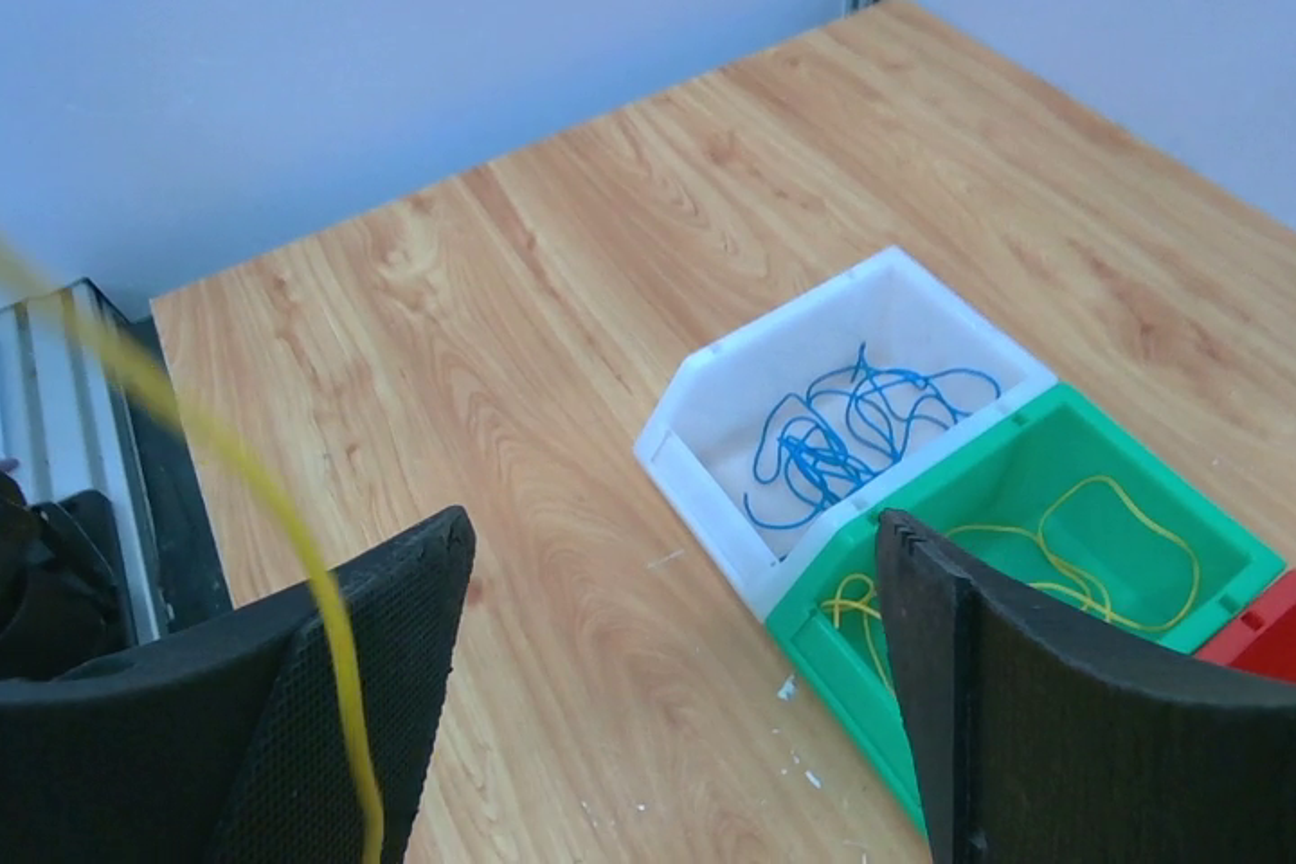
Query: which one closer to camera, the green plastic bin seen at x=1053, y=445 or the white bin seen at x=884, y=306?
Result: the green plastic bin
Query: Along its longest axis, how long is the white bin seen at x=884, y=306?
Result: about 18.6cm
